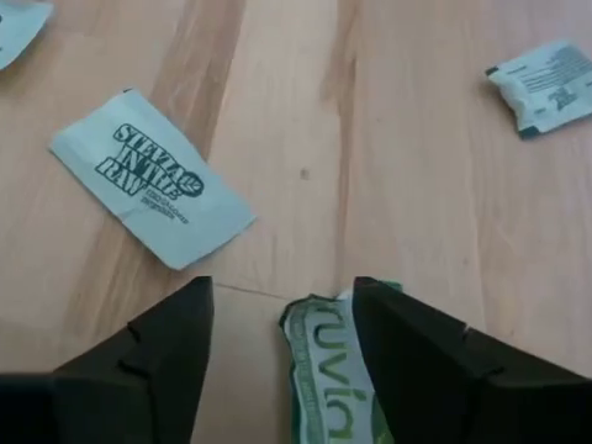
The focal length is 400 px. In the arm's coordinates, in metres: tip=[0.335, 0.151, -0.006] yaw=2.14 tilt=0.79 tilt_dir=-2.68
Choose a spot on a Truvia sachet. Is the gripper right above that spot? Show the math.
Truvia sachet: pixel (326, 371)
Spot straight below the gripper: (276, 299)
Gap right in the image ≈ 0.013 m
Gap up in the image ≈ -0.020 m
Image right, in the arm's axes = (cos(yaw), sin(yaw)) = (cos(2.14), sin(2.14)) = (-0.539, 0.842)
Image up, in the arm's axes = (-sin(yaw), cos(yaw)) = (-0.842, -0.539)
Move = gap right · image right + gap up · image up = 0.013 · (-0.539, 0.842) + (-0.020) · (-0.842, -0.539) = (0.010, 0.022) m
Goal = tip + move = (0.335, 0.151) + (0.010, 0.022) = (0.345, 0.173) m
Distance to move = √(0.010² + 0.022²) = 0.024 m
Lined up (within 0.02 m)? 0.024 ≥ 0.02, so no
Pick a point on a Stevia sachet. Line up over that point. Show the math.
Stevia sachet: pixel (151, 194)
Spot straight below the gripper: (276, 299)
Gap right in the image ≈ -0.038 m
Gap up in the image ≈ 0.030 m
Image right, in the arm's axes = (cos(yaw), sin(yaw)) = (cos(2.14), sin(2.14)) = (-0.539, 0.842)
Image up, in the arm's axes = (-sin(yaw), cos(yaw)) = (-0.842, -0.539)
Move = gap right · image right + gap up · image up = -0.038 · (-0.539, 0.842) + 0.030 · (-0.842, -0.539) = (-0.005, -0.048) m
Goal = tip + move = (0.335, 0.151) + (-0.005, -0.048) = (0.330, 0.103) m
Distance to move = √((-0.005)² + (-0.048)²) = 0.048 m
Lined up to begin with (within 0.02 m)? 0.048 ≥ 0.02, so no
